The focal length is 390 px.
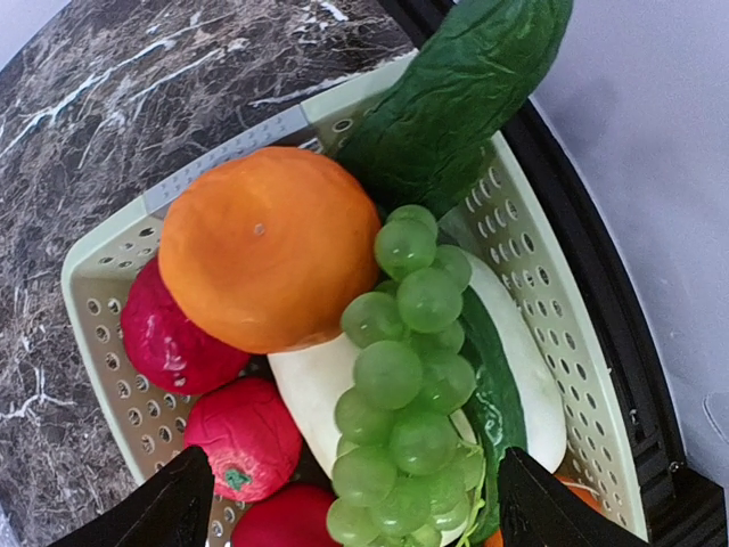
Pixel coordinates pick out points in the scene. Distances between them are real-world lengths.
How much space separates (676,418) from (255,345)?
339mm

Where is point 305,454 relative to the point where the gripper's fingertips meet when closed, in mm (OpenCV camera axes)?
(-27, 46, 103)

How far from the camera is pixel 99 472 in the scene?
0.24 meters

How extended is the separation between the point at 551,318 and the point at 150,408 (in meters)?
0.20

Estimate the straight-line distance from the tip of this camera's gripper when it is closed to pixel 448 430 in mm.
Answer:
28

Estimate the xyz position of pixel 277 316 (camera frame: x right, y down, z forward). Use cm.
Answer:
(-2.3, 1.3, 11.8)

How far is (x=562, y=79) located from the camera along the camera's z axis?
0.708 feet

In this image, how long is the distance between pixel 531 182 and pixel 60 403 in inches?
15.63

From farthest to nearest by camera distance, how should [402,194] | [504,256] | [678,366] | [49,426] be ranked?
[49,426]
[678,366]
[504,256]
[402,194]

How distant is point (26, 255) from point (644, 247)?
48.7 centimetres

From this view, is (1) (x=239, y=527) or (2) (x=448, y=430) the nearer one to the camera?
(2) (x=448, y=430)

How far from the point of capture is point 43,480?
0.810ft

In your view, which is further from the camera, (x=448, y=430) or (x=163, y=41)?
(x=163, y=41)

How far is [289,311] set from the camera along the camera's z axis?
117 millimetres

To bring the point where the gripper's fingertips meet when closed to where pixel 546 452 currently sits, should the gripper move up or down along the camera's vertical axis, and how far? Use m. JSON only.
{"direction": "down", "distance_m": 0.032}

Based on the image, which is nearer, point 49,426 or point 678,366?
point 678,366

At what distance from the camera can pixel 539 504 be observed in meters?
0.07

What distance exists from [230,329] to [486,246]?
0.453 ft

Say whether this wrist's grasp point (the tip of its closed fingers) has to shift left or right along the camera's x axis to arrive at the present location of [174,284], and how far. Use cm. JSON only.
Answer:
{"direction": "left", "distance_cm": 6.2}

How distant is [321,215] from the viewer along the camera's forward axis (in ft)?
0.39

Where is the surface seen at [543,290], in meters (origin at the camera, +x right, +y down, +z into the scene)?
(0.079, 0.007, 0.150)

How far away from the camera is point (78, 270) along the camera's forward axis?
0.520 feet

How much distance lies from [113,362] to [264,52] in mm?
220

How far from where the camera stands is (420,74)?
0.332 feet

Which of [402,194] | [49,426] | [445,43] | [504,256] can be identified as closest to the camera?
[445,43]

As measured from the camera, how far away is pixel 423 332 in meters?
0.10

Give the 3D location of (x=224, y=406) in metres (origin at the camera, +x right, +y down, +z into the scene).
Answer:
(-0.061, 0.063, 0.172)
